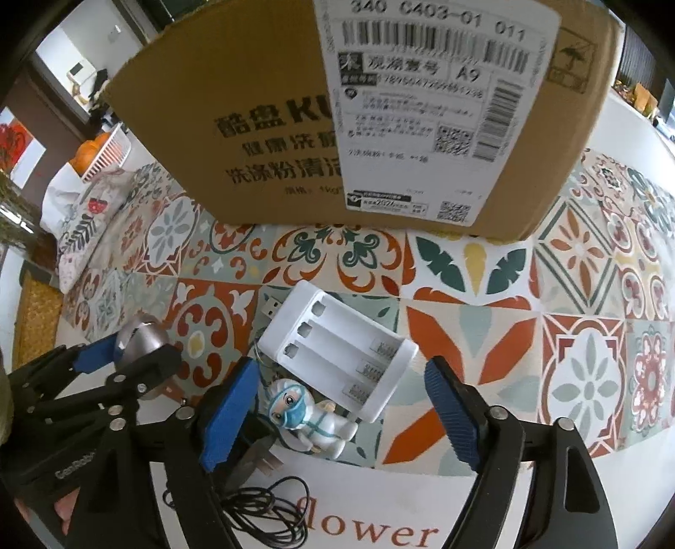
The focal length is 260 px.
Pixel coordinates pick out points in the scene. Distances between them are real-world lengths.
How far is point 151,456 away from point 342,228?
0.545 ft

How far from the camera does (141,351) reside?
120 millimetres

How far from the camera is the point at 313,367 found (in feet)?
0.441

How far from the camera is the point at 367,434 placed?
5.03 inches

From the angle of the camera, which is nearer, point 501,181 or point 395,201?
point 501,181

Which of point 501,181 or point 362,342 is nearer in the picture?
point 501,181

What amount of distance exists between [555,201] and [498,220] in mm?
89

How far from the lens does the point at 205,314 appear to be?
177 millimetres

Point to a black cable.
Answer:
(261, 507)

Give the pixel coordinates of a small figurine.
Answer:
(309, 416)

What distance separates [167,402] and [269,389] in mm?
114

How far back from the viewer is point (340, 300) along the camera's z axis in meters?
0.157

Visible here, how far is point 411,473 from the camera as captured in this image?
0.114 meters

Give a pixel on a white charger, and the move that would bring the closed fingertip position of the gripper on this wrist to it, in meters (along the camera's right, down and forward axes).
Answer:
(338, 351), offset (-0.003, -0.004, 0.007)

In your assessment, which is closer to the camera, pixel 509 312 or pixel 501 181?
pixel 501 181

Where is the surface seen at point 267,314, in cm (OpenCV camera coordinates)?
(-4.8, 1.5, 16.3)

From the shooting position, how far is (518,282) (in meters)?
0.135

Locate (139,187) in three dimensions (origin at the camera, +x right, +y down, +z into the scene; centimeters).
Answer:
(-31.3, -16.0, 28.9)

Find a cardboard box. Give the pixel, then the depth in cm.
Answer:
(359, 114), 8.4 cm

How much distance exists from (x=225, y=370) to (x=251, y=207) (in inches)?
4.43

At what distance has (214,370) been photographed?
16.0 centimetres
